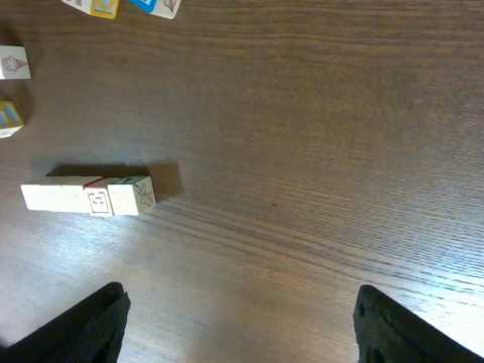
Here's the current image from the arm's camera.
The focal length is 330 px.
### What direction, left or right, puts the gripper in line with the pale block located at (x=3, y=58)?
left

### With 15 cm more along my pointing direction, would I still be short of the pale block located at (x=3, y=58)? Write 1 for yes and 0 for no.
1

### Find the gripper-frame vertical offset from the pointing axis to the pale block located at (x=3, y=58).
4.9 cm up

